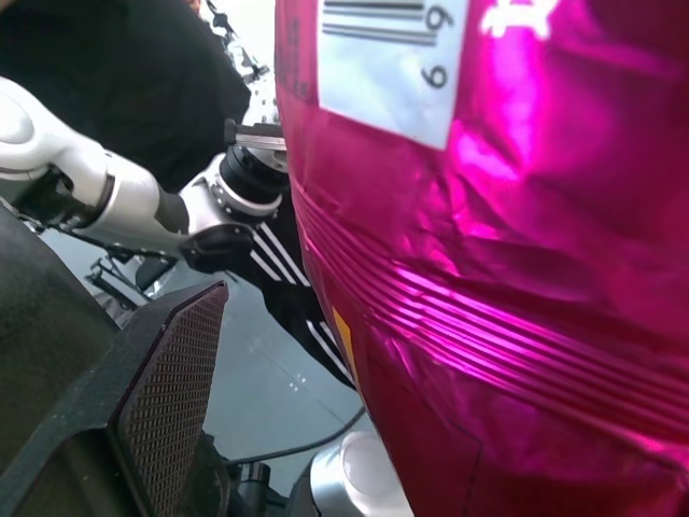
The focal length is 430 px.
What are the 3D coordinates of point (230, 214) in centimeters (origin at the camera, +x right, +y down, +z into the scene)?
(-9.1, -3.6, 35.5)

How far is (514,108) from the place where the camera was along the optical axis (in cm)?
7.8

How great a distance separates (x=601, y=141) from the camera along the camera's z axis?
0.071 meters

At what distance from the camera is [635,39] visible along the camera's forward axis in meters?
0.065

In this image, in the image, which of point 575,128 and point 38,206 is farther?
point 38,206

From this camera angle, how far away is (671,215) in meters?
0.071

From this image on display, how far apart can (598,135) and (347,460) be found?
0.363 meters

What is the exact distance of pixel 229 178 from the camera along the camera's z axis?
339mm

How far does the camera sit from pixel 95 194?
0.290 m

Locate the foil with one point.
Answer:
(486, 270)

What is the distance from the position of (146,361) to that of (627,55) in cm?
9.0

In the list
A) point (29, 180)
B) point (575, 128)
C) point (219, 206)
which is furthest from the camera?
point (219, 206)

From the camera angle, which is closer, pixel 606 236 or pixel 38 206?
pixel 606 236

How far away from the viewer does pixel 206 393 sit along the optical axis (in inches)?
3.50

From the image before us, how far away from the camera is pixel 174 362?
0.073m

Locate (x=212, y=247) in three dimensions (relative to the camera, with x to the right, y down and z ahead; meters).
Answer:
(-0.114, -0.010, 0.382)

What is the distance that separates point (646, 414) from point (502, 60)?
0.072 metres

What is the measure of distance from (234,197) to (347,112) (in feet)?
0.826
